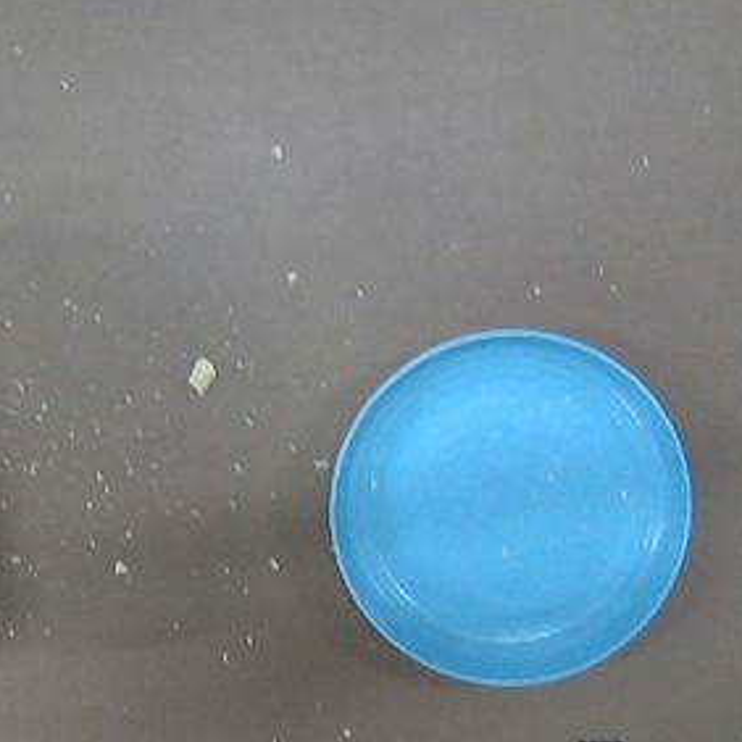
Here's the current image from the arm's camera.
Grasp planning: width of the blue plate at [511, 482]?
19.9 centimetres.
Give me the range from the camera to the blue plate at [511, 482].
57.8 centimetres.
